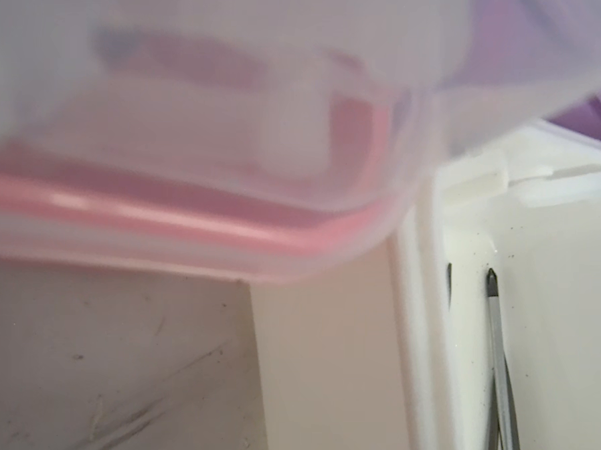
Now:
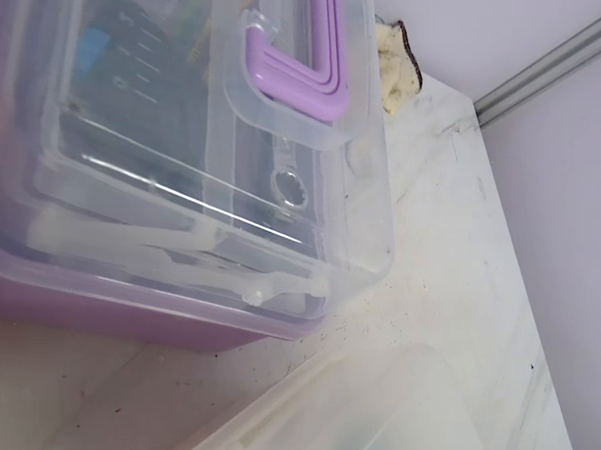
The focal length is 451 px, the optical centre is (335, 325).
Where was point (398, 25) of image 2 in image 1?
out of view
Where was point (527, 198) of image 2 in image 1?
out of view
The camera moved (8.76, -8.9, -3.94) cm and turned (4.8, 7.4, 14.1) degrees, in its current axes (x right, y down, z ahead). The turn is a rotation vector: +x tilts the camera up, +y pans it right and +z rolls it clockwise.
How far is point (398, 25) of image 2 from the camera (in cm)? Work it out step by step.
Match in image 1: out of view, so can't triangulate
Estimated depth: about 49.4 cm
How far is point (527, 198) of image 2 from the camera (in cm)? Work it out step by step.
Match in image 1: out of view, so can't triangulate
Estimated depth: about 69.9 cm
